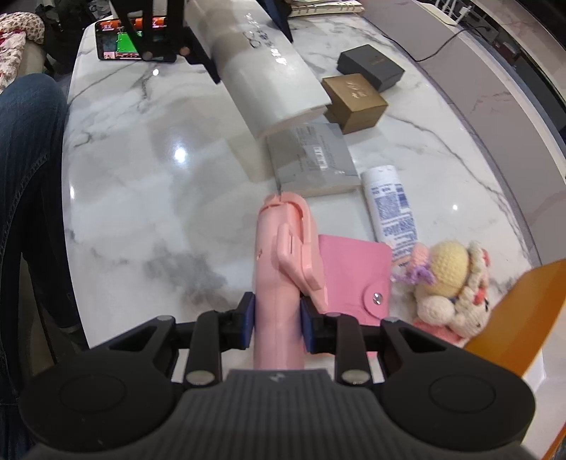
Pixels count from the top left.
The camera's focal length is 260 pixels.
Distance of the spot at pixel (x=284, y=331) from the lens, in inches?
roughly 4.4 inches
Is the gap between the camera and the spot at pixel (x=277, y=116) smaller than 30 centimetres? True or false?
true
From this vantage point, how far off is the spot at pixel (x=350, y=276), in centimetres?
roughly 21.5 centimetres
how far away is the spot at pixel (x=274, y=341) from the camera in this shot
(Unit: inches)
roughly 4.3 inches
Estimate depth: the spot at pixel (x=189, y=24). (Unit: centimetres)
roughly 13.3 centimetres
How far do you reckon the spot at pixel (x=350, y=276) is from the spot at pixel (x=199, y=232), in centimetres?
roughly 14.1 centimetres
